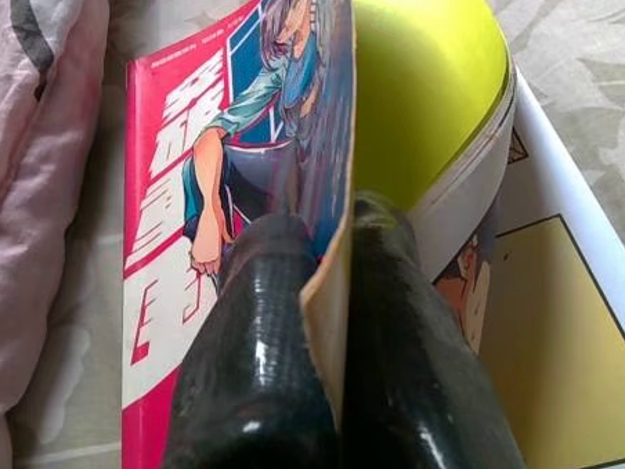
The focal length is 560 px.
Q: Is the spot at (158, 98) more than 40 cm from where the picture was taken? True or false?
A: False.
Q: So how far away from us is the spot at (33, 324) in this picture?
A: Depth: 18.8 cm.
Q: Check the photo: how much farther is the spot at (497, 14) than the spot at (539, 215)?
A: Around 4.0 cm, I think.
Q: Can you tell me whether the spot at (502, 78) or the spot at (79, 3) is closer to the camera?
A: The spot at (502, 78) is the nearer one.
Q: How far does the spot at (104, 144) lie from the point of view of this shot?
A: 22.7 cm from the camera.
